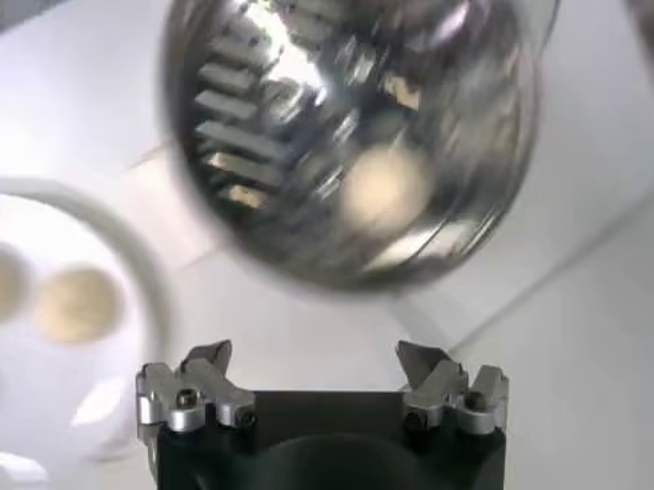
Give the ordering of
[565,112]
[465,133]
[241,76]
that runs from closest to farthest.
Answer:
[241,76], [465,133], [565,112]

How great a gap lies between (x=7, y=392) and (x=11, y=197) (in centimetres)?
21.0

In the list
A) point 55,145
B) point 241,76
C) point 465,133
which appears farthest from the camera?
point 55,145

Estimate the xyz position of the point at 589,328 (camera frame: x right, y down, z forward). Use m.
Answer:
(0.386, 0.123, 0.669)

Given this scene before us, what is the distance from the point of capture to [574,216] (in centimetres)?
65.1

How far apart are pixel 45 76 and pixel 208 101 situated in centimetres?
22.7

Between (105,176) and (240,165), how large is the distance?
193 mm

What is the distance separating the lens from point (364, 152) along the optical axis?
0.397 metres

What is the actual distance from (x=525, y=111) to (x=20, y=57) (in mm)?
499

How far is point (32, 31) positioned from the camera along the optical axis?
0.439 m

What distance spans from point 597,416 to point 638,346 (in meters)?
0.125

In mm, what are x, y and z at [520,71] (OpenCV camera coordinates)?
(160, -145, 375)

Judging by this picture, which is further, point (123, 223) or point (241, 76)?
point (123, 223)

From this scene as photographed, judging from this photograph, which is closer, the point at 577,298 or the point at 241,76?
the point at 241,76

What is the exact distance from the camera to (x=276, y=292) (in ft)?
1.730

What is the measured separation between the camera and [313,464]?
12.5 cm

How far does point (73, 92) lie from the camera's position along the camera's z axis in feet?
1.484

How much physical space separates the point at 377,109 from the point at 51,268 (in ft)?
1.233

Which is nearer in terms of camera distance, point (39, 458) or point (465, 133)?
point (465, 133)

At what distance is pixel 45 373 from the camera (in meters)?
0.454

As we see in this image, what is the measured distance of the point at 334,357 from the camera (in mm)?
554

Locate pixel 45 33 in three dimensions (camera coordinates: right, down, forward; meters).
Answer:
(-0.301, -0.226, 0.443)

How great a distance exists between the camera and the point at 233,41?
361mm
